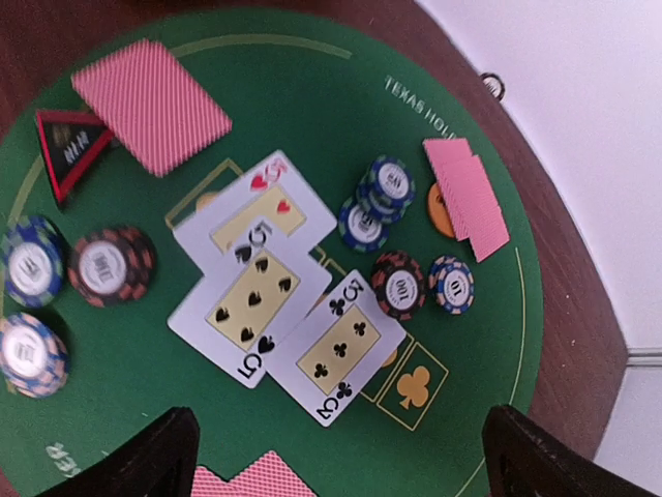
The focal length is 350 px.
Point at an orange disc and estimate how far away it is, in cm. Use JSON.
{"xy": [438, 211], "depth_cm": 27.1}
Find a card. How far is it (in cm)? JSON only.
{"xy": [345, 339], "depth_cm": 22.3}
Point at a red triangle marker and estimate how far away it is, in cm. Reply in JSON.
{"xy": [74, 139], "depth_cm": 15.8}
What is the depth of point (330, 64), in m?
0.26
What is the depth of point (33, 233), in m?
0.14
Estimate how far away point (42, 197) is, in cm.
15.3
